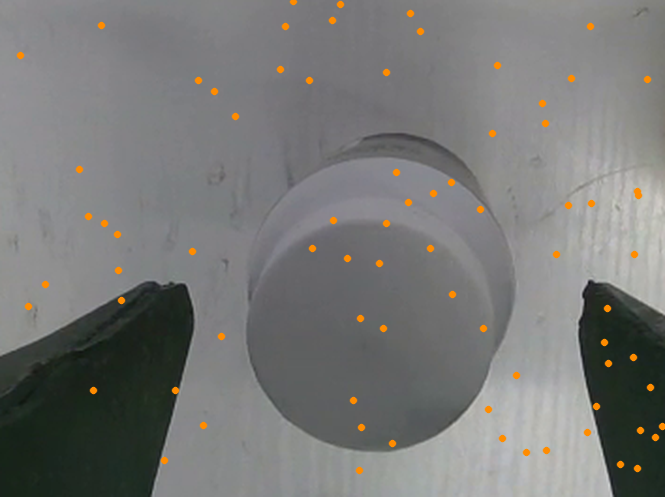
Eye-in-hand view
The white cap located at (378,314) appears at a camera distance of 113 mm.
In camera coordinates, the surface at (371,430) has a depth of 118 mm.
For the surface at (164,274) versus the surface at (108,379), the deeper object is the surface at (164,274).
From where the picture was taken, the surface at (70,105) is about 203 mm away.
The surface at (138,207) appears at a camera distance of 208 mm.
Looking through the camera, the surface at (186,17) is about 194 mm away.
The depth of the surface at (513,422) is 208 mm.
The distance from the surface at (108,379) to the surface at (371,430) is 41 mm.
